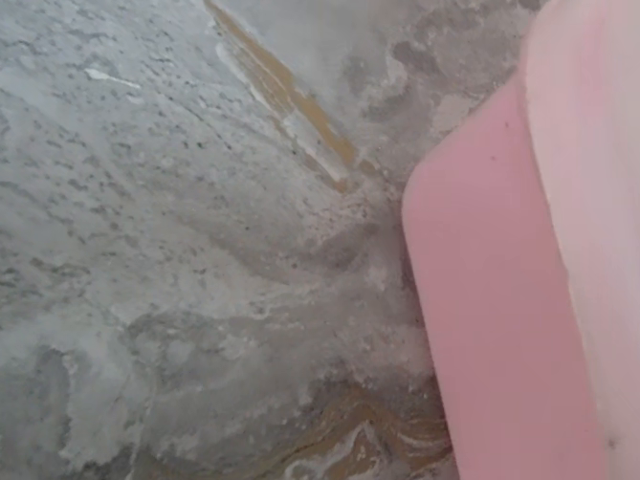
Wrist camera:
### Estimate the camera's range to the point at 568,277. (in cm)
10.8 cm

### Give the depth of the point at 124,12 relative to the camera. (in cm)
16.2 cm

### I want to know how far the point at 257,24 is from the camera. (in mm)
173 mm

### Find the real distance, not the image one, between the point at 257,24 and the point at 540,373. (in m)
0.107 m

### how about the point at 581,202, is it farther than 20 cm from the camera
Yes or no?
no

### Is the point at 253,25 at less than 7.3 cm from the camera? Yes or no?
no

